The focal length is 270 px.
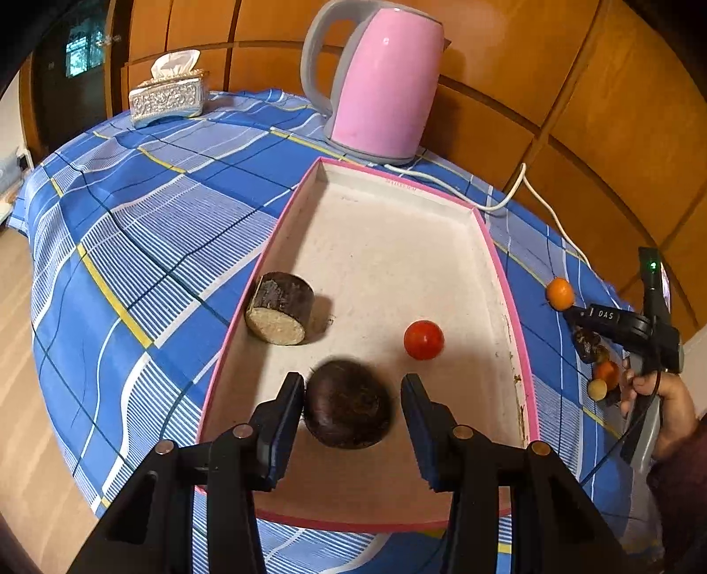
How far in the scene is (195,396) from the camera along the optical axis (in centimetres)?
12.8

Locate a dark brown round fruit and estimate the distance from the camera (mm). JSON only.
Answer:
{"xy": [347, 404], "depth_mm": 104}

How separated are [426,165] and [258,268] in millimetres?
362

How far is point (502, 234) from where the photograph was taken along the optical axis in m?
0.32

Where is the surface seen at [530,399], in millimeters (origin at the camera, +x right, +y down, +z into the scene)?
(120, 61, 146)

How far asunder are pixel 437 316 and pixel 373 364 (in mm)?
70

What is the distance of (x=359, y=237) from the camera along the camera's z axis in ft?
0.77

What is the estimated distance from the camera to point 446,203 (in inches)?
10.86

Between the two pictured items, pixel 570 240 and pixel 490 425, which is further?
pixel 570 240

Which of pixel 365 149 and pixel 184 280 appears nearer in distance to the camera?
pixel 184 280

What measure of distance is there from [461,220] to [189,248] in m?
0.28

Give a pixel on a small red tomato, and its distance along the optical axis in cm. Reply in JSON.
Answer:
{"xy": [423, 338], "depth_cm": 16.0}

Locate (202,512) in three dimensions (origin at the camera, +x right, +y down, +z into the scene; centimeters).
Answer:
(-9.3, 12.8, 11.4)

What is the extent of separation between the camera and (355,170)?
0.873 ft

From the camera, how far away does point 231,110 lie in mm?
412

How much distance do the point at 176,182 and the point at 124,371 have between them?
227mm

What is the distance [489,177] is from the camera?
438 millimetres

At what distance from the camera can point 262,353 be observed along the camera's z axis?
15.3 cm

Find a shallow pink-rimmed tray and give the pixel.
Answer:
(494, 247)

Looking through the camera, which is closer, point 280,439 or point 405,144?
point 280,439
